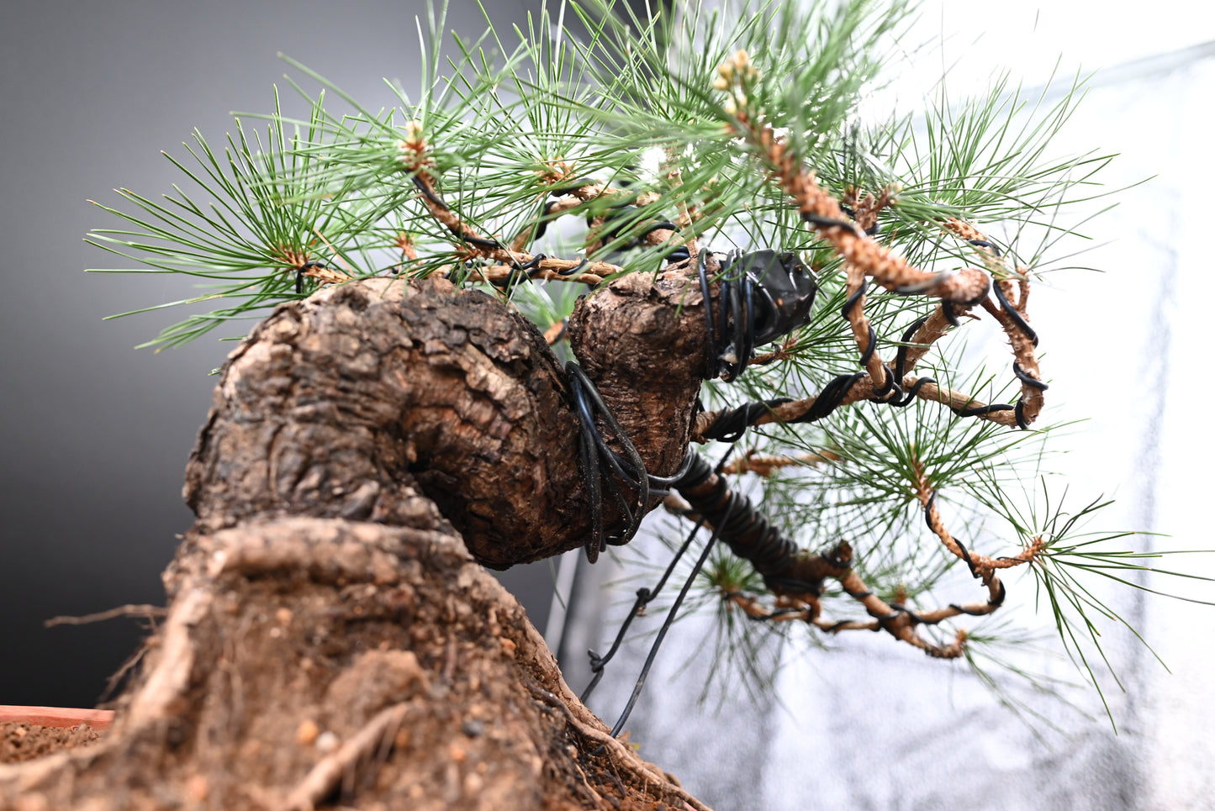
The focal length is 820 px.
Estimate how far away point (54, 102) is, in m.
0.343
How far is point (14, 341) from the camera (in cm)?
34.2
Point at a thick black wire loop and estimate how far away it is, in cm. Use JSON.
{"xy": [616, 463], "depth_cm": 23.1}
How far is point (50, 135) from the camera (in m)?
0.342
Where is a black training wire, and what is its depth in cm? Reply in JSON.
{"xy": [672, 617], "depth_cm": 28.9}
